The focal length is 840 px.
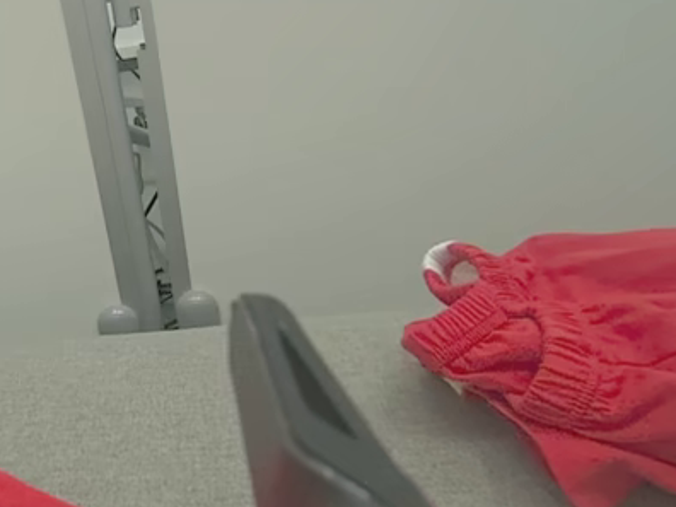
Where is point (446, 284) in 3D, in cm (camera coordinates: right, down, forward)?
(4.4, 1.3, 40.8)

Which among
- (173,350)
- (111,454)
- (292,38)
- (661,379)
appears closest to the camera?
(661,379)

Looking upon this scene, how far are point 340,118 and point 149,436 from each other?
0.411m

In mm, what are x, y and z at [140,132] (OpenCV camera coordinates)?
(-160, -101, 706)

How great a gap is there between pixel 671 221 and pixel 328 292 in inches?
10.64

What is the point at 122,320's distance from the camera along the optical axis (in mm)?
755

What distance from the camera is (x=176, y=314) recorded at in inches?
30.90

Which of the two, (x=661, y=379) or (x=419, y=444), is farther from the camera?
(x=419, y=444)

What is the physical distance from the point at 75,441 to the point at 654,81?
551mm

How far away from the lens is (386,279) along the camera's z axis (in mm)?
790

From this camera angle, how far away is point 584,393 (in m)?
0.306

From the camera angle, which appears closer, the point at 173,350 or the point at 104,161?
the point at 173,350

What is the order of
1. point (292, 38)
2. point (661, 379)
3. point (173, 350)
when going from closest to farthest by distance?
point (661, 379) → point (173, 350) → point (292, 38)

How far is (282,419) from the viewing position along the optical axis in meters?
0.088

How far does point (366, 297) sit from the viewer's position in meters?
0.794

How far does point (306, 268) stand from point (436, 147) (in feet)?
0.487

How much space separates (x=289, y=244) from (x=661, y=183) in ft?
0.947

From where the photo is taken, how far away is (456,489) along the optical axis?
1.095 feet

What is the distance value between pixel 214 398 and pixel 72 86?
374 mm

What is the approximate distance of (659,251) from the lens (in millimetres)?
395

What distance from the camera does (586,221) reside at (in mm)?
778

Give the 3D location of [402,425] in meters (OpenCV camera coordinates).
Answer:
(0.023, 0.068, 0.370)
